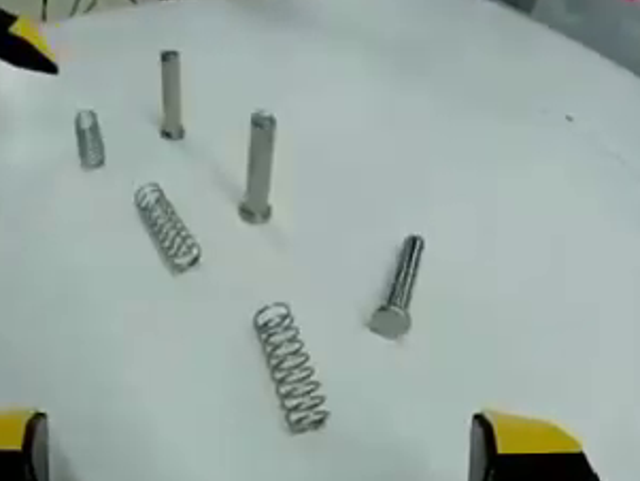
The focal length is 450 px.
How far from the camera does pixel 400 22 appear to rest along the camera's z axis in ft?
2.06

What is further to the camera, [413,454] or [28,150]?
[28,150]

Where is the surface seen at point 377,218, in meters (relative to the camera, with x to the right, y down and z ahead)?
(0.033, -0.012, 0.254)

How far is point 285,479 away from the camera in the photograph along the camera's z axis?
0.14m

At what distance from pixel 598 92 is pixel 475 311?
1.978ft

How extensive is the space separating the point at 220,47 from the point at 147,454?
1.329 ft

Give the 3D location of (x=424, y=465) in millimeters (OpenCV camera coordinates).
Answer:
(42, 83, 151)

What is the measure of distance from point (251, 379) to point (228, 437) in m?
0.03

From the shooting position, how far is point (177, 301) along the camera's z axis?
188 millimetres

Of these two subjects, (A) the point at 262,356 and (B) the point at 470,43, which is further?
(B) the point at 470,43

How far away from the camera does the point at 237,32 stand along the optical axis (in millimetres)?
473

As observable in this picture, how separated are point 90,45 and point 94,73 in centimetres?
8.4

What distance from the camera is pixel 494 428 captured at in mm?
89

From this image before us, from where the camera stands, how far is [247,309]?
19.1cm

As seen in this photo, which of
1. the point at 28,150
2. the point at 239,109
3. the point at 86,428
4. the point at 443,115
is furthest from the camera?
the point at 443,115

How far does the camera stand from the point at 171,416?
0.487 ft

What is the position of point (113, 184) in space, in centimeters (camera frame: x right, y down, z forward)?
(-11.8, -3.3, 24.0)

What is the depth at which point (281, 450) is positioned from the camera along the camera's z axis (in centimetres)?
14.8

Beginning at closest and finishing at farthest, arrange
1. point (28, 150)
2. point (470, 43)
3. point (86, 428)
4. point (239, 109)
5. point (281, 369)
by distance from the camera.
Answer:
point (86, 428) → point (281, 369) → point (28, 150) → point (239, 109) → point (470, 43)

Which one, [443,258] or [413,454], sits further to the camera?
[443,258]

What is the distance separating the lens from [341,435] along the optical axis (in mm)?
156

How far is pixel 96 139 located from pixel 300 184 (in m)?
0.14

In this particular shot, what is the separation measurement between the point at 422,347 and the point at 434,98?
28.7 cm
